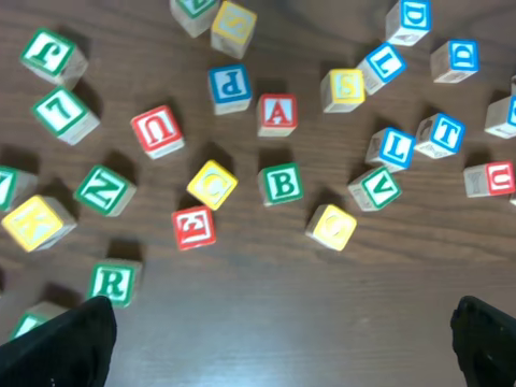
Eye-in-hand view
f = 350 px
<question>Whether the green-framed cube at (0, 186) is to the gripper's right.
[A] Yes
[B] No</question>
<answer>B</answer>
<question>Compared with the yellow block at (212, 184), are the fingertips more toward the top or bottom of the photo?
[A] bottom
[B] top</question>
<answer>A</answer>
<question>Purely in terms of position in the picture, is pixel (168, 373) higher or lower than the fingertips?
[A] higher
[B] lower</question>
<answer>B</answer>
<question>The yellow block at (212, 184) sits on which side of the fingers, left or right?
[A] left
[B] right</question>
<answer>A</answer>
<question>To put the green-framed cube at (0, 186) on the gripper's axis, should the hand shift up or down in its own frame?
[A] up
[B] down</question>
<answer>B</answer>
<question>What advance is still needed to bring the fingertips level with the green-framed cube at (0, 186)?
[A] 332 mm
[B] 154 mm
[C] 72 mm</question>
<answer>B</answer>
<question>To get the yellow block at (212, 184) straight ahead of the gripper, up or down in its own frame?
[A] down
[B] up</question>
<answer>A</answer>
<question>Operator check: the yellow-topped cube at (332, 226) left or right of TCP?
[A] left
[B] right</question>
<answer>B</answer>
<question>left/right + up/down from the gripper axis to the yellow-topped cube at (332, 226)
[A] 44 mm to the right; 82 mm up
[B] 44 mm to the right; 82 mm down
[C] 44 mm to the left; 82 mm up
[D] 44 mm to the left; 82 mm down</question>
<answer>B</answer>
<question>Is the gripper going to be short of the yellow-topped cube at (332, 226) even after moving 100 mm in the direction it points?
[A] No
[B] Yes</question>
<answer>B</answer>
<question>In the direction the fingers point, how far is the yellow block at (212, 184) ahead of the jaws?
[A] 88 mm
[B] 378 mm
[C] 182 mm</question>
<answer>C</answer>
